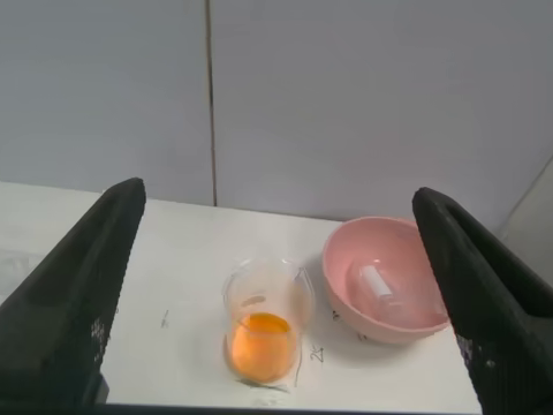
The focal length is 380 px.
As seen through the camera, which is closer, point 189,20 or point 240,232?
point 189,20

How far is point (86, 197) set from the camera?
1.783 ft

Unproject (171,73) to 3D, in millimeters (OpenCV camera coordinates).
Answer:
(-119, -151, 414)

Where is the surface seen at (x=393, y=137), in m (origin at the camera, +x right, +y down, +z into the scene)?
(0.137, -0.082, 0.453)

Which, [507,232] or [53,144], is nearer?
[53,144]

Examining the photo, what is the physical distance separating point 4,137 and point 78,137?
11.6cm

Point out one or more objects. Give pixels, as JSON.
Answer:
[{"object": "beaker", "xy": [267, 333]}]

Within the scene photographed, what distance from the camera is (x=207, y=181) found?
20.42 inches

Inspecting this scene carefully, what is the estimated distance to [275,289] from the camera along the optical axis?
0.411 meters

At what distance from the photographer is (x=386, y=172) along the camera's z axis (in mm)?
488

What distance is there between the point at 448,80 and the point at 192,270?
0.358 m

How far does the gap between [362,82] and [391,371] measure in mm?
304

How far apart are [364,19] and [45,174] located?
18.84 inches

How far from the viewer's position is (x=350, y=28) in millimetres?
372

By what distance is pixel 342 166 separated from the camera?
0.487 metres

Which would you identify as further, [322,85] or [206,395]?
[322,85]

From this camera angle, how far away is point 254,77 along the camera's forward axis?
411mm

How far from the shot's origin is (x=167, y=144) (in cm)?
48.0
